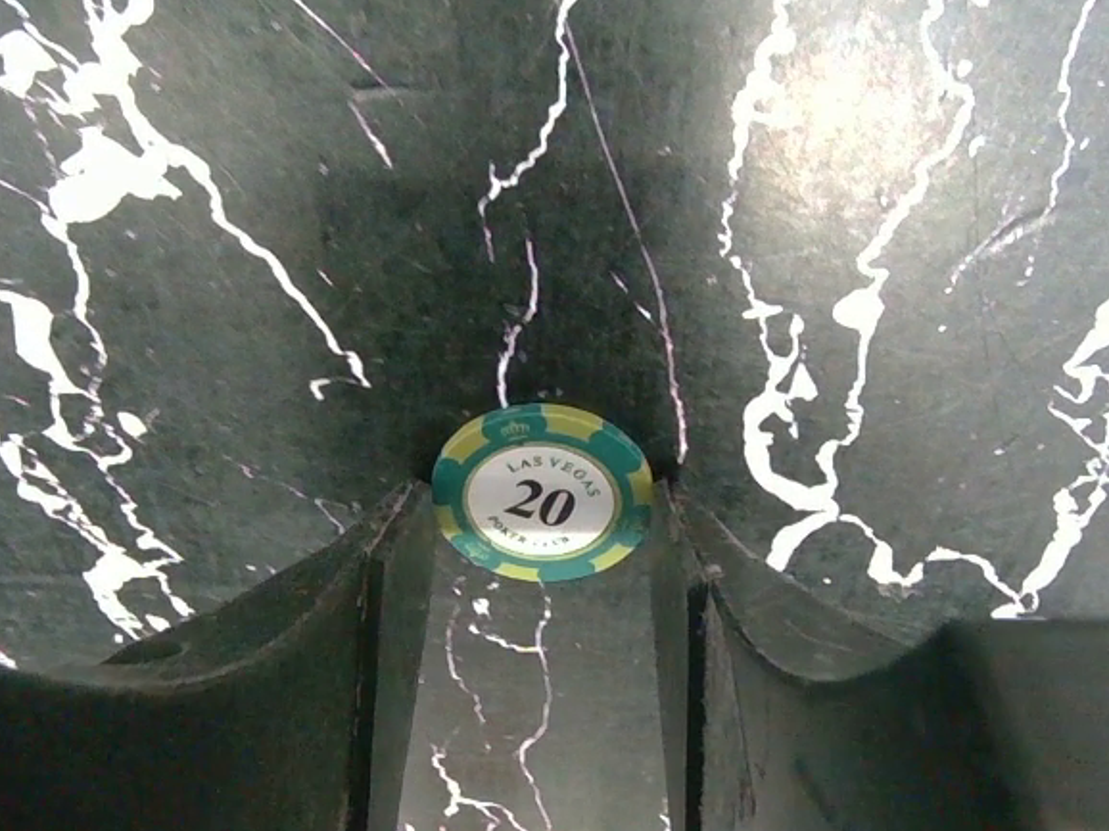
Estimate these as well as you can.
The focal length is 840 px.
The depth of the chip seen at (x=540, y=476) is 14.4 cm.
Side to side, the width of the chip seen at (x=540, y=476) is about 3.9 cm.
